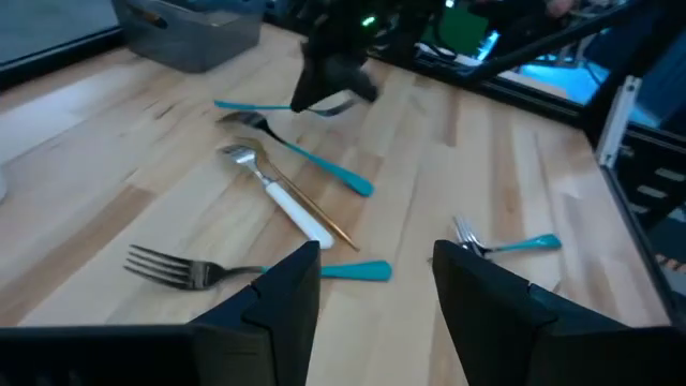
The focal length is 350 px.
[request] Sliding the fork at (182, 273) straight sideways out of the frame, which way is the longer trip, right or left?
[reply] right
[request] Project the centers of the blue handle at (360, 186) and the blue-handled utensil at (251, 118) onto the image's horizontal axis. Which end of the resulting interval, left or right, comes from the blue handle at (360, 186)?
[reply] right
[request] If the arm drove the camera straight at either of the blue-handled utensil at (251, 118) or the fork at (182, 273) at the same speed, which would leave more time to stop before impact?
[reply] the blue-handled utensil
[request] To focus on the blue-handled utensil at (251, 118) instead of the fork at (182, 273), should a photographer set the lens nearer or farther?
[reply] farther
[request] After a 180-degree roll of the camera about its lens axis, is the fork at (182, 273) pictured to the left or right of the blue handle at (360, 186)?
[reply] right
[request] A scanner reads this picture one horizontal line at a time, beginning with the bottom line. Which of the blue handle at (360, 186) or the blue-handled utensil at (251, 118) does it reach first?
[reply] the blue handle
